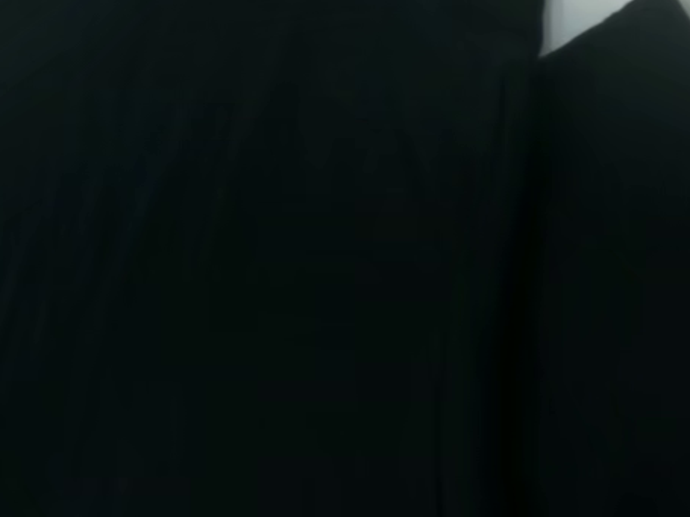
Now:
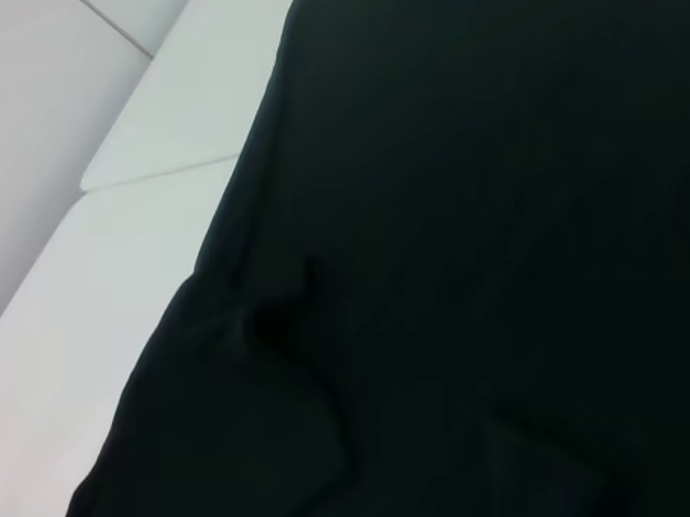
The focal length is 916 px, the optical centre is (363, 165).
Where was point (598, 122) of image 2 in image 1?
[165, 105]
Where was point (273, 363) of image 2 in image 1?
out of view
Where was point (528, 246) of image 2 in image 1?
[125, 259]
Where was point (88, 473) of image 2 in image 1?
out of view
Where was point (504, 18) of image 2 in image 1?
[61, 19]
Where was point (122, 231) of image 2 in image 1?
out of view
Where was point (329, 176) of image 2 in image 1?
out of view
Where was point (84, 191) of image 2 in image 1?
out of view
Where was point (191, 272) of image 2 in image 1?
out of view
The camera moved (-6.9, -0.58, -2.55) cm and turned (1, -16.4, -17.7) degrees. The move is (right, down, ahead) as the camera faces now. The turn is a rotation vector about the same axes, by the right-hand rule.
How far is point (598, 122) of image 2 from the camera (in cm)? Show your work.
In image 1: (165, 105)
Lens distortion: small
With the camera's turn undone = (165, 105) rotated by (-1, 16.4, 17.7) degrees = (451, 105)
Parallax in x = 451 − 598 = -147 px
Pixels from centre = 451 − 363 = 88 px
Depth = (focal length × move right − pixels from centre × move ahead) ÷ parallax = (916 × (-6.9) − 88 × (-2.55)) ÷ (-147) = (-6320.4 − (-224.4)) ÷ (-147) = -6096 ÷ (-147) = 41.5 cm
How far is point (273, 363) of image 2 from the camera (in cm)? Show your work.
In image 1: out of view, so can't triangulate
Estimated depth ≈ 47.3 cm
